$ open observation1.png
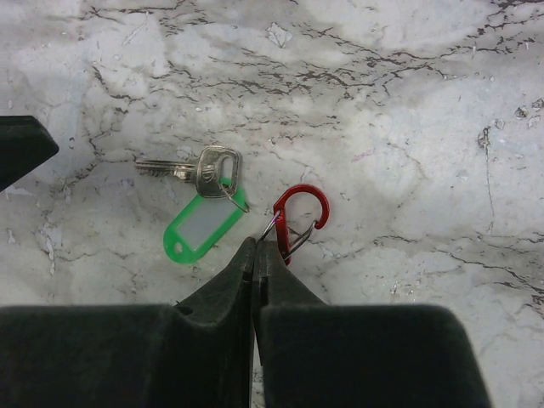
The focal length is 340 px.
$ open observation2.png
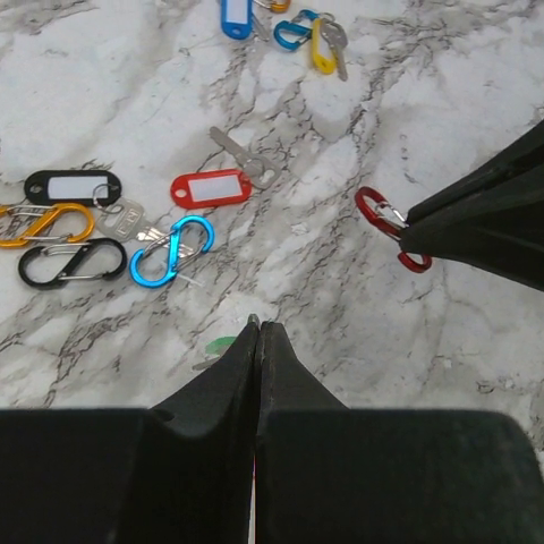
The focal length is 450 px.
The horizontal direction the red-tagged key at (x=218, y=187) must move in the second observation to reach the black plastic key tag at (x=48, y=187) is left.
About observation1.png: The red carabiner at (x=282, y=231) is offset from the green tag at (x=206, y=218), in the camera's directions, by 0.036 meters right, 0.005 meters down and 0.007 meters back.
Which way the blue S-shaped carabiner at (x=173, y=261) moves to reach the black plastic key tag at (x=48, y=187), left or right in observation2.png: left.
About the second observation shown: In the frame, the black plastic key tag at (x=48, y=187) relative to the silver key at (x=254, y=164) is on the left.
